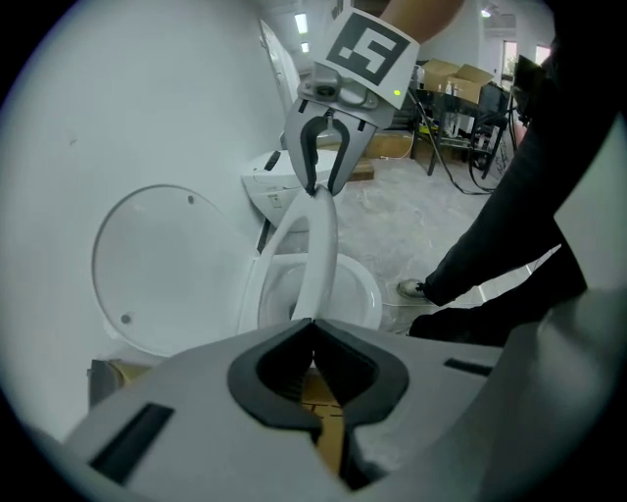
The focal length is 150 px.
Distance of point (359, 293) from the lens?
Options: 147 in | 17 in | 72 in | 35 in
17 in
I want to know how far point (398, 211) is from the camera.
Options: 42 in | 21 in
42 in
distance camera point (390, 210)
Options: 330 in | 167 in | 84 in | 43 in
43 in
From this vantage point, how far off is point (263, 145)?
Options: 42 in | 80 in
42 in
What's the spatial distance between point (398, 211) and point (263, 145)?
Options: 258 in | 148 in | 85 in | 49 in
49 in
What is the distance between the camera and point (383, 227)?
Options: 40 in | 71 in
40 in
